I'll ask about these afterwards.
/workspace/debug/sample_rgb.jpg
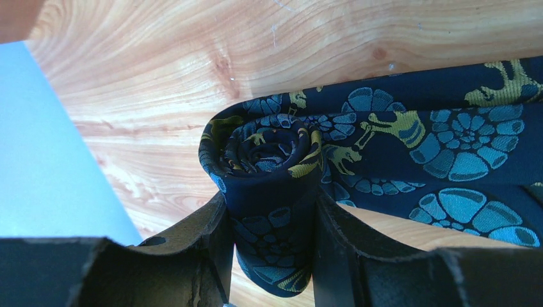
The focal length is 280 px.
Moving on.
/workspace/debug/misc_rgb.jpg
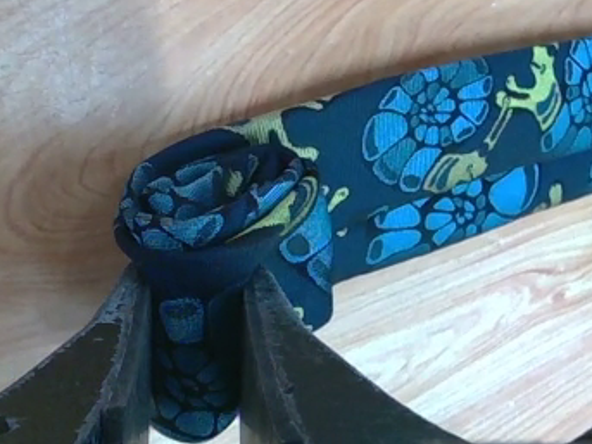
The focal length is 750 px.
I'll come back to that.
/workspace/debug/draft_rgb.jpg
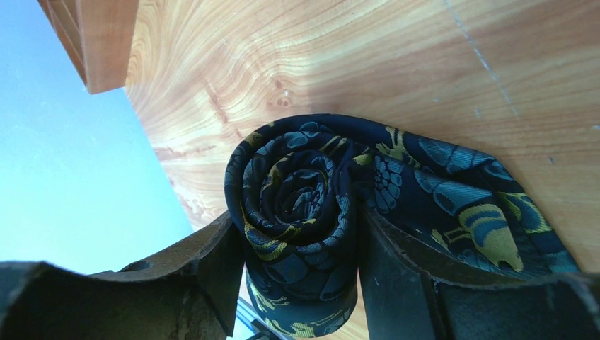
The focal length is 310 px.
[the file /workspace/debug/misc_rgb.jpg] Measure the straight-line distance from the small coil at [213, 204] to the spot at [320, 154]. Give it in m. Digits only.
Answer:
0.041
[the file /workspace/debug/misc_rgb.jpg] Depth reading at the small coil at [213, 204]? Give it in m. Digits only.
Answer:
0.137
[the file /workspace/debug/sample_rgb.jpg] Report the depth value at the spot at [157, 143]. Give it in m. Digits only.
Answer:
0.263
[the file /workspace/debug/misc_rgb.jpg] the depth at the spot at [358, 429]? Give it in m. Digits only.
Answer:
0.075
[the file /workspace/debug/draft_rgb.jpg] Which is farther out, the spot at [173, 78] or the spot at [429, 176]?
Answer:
spot at [173, 78]
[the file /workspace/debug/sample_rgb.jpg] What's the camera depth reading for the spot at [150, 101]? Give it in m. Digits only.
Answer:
0.233
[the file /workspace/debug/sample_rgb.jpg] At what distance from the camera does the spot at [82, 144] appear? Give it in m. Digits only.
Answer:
0.445
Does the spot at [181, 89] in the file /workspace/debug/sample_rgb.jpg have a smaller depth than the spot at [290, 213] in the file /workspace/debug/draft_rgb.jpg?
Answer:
No
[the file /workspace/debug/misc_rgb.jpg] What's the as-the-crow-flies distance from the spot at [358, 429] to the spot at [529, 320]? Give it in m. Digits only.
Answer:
0.204
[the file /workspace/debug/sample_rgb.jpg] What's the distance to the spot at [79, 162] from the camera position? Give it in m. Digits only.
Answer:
0.442
